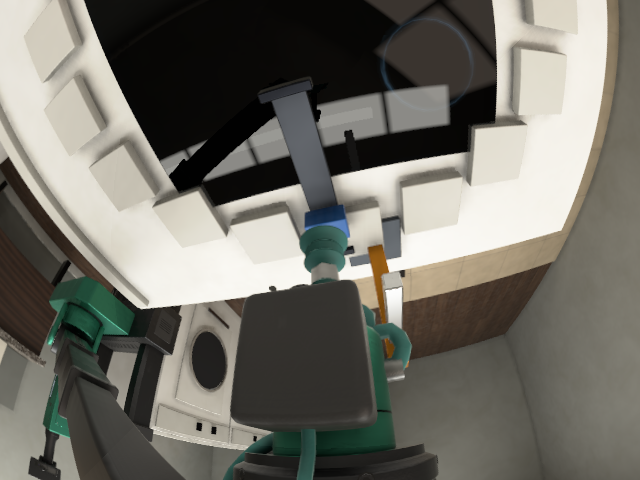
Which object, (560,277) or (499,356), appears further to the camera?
(499,356)

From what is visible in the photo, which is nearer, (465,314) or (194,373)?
(194,373)

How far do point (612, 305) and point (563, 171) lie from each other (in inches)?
87.77

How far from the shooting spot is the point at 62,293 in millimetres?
609

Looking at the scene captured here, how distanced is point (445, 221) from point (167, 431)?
175.2 centimetres

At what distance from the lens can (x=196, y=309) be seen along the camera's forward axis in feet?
5.791

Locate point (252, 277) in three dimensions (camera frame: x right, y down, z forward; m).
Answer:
(-0.127, 0.071, 0.486)

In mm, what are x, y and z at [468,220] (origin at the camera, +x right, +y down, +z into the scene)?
(251, -33, 401)

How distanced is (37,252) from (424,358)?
4917 mm

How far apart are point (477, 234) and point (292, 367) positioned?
475 millimetres

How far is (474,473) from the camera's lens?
2058 millimetres

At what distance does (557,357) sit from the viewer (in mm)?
1921

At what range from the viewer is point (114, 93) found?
229 mm

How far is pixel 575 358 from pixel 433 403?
2.011 m

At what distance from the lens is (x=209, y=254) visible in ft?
1.441

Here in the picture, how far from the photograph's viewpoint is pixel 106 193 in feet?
1.013

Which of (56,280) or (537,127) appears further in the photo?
(56,280)

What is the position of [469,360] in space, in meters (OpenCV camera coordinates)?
(2.215, 1.786, 3.225)

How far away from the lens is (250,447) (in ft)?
0.221

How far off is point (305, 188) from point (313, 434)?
30.9cm

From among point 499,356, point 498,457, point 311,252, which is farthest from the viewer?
point 499,356

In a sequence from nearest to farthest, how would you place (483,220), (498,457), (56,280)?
(483,220) → (56,280) → (498,457)

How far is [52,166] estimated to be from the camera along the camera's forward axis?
27.9 cm
